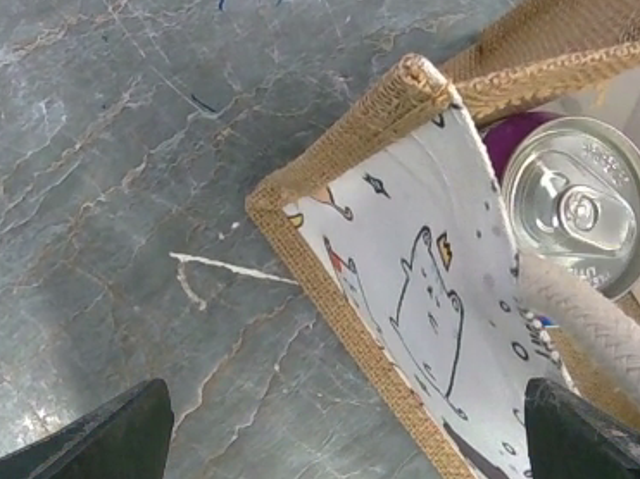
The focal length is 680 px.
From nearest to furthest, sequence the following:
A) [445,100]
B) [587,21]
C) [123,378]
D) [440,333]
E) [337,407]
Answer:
[445,100], [440,333], [587,21], [123,378], [337,407]

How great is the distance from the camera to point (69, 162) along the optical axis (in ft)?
0.856

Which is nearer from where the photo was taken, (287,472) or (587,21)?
(587,21)

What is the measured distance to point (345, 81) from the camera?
0.295 metres

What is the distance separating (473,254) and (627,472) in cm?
6.5

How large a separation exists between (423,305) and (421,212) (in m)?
0.031

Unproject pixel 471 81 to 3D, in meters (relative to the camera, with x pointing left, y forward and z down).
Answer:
(-0.031, 0.140, -0.032)

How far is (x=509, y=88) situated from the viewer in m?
0.145

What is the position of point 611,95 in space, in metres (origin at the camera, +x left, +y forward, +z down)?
(-0.112, 0.257, -0.055)

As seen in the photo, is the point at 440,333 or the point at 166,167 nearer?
the point at 440,333

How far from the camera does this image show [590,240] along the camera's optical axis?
0.187 m

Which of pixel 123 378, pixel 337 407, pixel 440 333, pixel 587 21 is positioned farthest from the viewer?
pixel 337 407

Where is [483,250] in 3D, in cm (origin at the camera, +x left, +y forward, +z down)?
(-3.5, 14.1, 0.2)

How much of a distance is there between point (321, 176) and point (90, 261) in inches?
4.16

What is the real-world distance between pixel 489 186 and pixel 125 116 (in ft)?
0.583

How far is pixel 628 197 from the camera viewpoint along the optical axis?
0.192m

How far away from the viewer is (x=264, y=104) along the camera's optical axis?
0.932 feet

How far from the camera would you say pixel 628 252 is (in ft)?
0.626

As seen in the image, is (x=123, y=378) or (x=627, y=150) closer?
(x=627, y=150)

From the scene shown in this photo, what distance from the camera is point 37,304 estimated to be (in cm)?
25.2

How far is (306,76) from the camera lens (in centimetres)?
29.0

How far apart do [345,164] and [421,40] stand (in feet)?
0.471

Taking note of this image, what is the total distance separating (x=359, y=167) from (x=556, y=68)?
0.186 ft
